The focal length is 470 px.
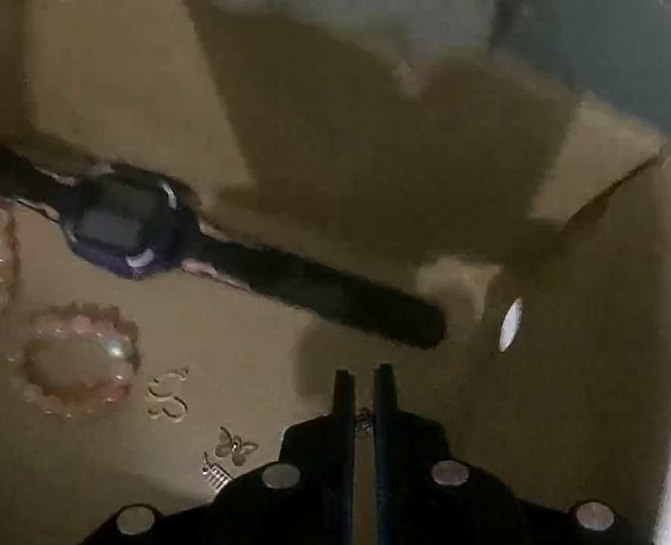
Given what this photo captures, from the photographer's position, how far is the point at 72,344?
18.0 centimetres

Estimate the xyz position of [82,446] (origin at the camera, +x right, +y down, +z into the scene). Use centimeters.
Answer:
(-10.8, 7.3, 16.8)

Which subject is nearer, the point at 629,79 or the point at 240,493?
the point at 240,493

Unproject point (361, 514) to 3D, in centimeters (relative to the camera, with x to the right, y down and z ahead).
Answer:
(0.9, 9.6, 16.9)

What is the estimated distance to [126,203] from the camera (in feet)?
0.601

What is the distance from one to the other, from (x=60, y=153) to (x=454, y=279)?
7.84 inches

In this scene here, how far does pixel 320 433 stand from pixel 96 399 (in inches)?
5.01

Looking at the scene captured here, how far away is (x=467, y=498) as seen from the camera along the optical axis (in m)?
0.070

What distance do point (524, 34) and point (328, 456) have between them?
2.417 ft

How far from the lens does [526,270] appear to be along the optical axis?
19.2 centimetres

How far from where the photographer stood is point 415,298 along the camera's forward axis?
20.2cm

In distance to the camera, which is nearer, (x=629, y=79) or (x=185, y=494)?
(x=185, y=494)

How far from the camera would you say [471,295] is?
20.6cm

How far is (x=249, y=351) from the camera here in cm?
19.0

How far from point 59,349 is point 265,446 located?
99 millimetres

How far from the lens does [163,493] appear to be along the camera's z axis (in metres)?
0.168

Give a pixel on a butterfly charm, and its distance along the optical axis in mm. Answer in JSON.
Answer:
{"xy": [237, 446], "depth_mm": 178}

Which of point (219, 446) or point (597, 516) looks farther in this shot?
point (219, 446)
